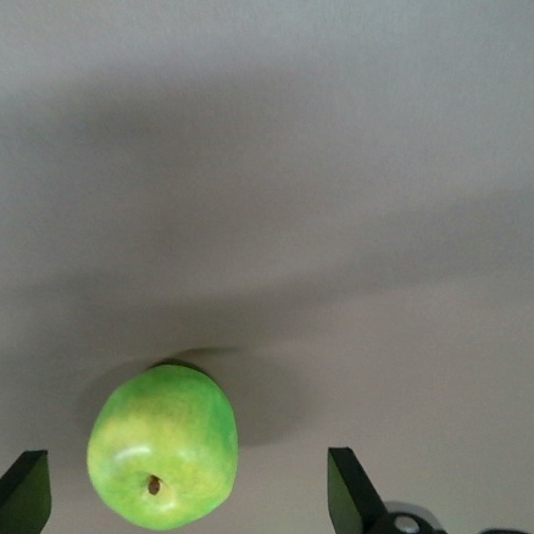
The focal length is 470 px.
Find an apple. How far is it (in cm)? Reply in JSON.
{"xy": [162, 446], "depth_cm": 22.7}
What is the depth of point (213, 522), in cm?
35.4
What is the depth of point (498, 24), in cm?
18.5
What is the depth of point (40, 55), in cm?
20.1
